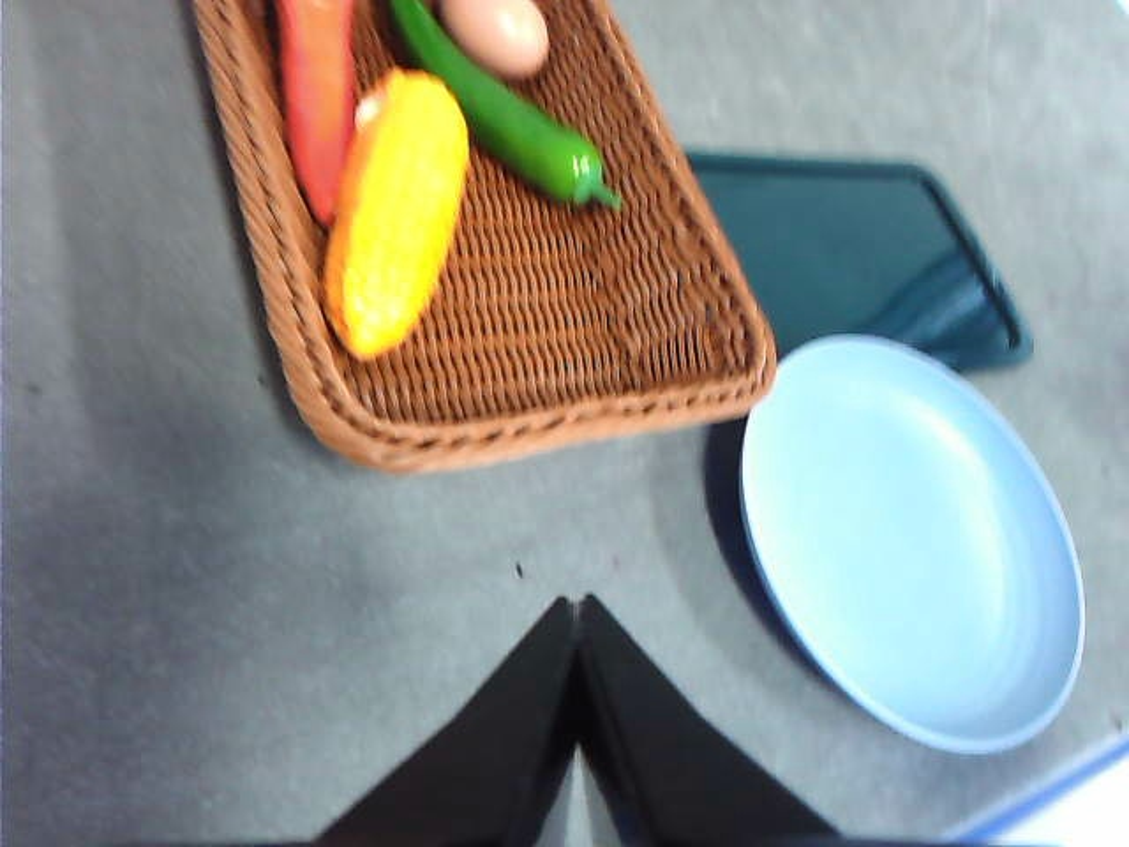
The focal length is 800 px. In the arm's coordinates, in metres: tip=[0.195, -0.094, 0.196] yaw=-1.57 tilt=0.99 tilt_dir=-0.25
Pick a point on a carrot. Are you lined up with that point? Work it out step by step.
Carrot: at (316, 90)
Spot straight below the gripper: (387, 799)
Error right in the image ≈ -0.073 m
Error up in the image ≈ 0.254 m
Image right, in the arm's axes = (cos(yaw), sin(yaw)) = (cos(-1.57), sin(-1.57)) = (0.001, -1.000)
Image up, in the arm's axes = (-sin(yaw), cos(yaw)) = (1.000, 0.001)
Move = error right · image right + error up · image up = -0.073 · (0.001, -1.000) + 0.254 · (1.000, 0.001) = (0.254, 0.073) m
New position = tip + move = (0.195, -0.094) + (0.254, 0.073) = (0.449, -0.021) m
Distance to move = √(0.254² + 0.073²) = 0.264 m
Lined up (within 0.02 m)? 0.264 ≥ 0.02, so no
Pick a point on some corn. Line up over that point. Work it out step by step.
Corn: at (394, 210)
Spot straight below the gripper: (387, 799)
Error right in the image ≈ -0.035 m
Error up in the image ≈ 0.190 m
Image right, in the arm's axes = (cos(yaw), sin(yaw)) = (cos(-1.57), sin(-1.57)) = (0.001, -1.000)
Image up, in the arm's axes = (-sin(yaw), cos(yaw)) = (1.000, 0.001)
Move = error right · image right + error up · image up = -0.035 · (0.001, -1.000) + 0.190 · (1.000, 0.001) = (0.190, 0.035) m
New position = tip + move = (0.195, -0.094) + (0.190, 0.035) = (0.385, -0.059) m
Distance to move = √(0.190² + 0.035²) = 0.193 m
Lined up before the move (within 0.02 m)? 0.193 ≥ 0.02, so no
